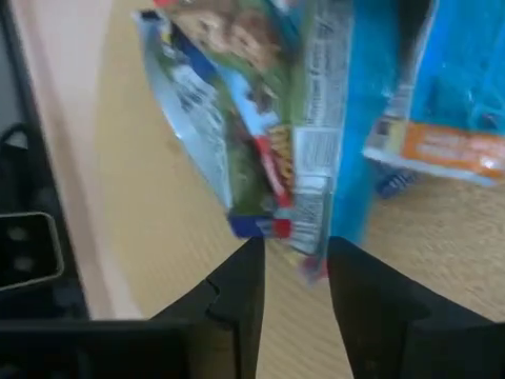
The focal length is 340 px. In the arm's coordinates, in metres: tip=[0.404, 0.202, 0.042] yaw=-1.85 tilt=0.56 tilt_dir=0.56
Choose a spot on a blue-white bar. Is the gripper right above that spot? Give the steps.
Blue-white bar: pixel (307, 225)
Spot straight below the gripper: (306, 246)
Offset right in the image ≈ 0.001 m
Offset up in the image ≈ 0.007 m
Image right, in the arm's axes = (cos(yaw), sin(yaw)) = (cos(-1.85), sin(-1.85)) = (-0.276, -0.961)
Image up, in the arm's axes = (-sin(yaw), cos(yaw)) = (0.961, -0.276)
Move = offset right × image right + offset up × image up = 0.001 × (-0.276, -0.961) + 0.007 × (0.961, -0.276) = (0.006, -0.003) m
Target = tip + move = (0.404, 0.202) + (0.006, -0.003) = (0.410, 0.199) m
Length of the move = √(0.006² + (-0.003)²) = 0.007 m
Lined up (within 0.02 m)? 0.007 < 0.02, so yes
